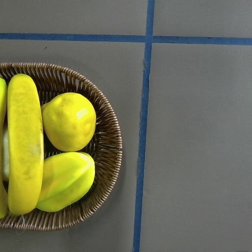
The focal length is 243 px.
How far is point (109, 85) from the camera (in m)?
0.366
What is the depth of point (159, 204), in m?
0.363
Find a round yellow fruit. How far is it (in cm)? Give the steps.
Pixel: (68, 121)
Edge pixels: (57, 95), (83, 147)
Span in pixels = √((83 - 57)² + (147 - 95)²) = 58 px
Real span ≈ 7.4 cm
Distance = focal length × real span / span in pixels = 243 × 7.4 / 58 = 31.0 cm
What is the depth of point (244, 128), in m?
0.351
